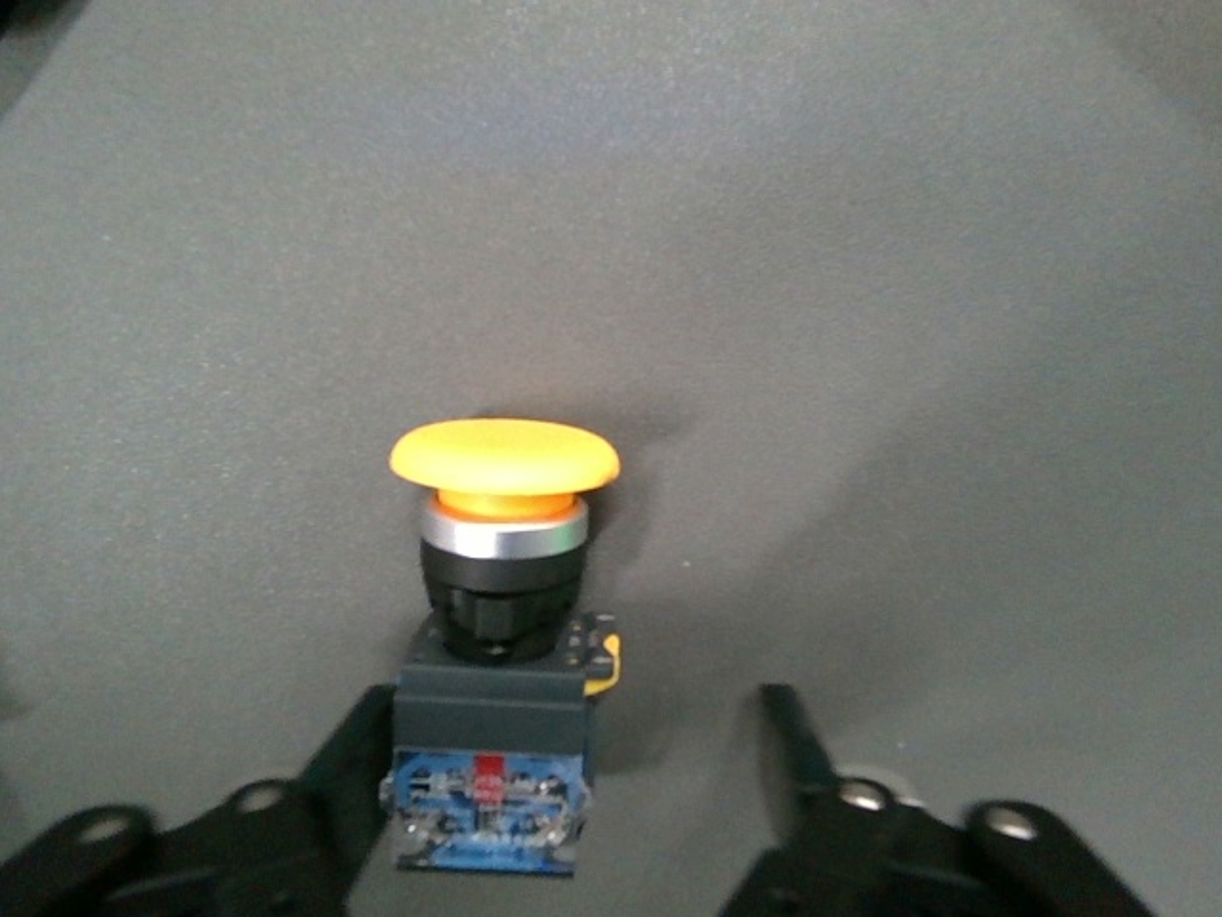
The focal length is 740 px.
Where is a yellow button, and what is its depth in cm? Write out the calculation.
Pixel: (489, 467)
Edge pixels: (392, 469), (619, 469)
Apparent size = 619 - 392 = 227 px
Real size ≈ 3.9 cm
Depth = focal length * real size / apparent size = 740 * 3.9 / 227 = 12.7 cm
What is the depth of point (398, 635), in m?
0.156
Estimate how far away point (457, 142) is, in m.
0.142
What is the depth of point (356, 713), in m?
0.139
